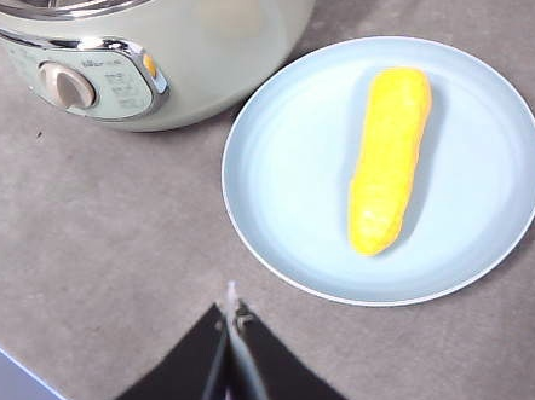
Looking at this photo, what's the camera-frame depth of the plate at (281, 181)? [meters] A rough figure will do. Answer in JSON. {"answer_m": 0.38}
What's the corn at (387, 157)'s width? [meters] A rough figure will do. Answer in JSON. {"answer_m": 0.04}
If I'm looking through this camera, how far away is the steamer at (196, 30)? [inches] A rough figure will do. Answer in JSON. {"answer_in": 13}
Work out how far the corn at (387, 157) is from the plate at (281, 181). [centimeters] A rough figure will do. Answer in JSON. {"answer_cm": 8}
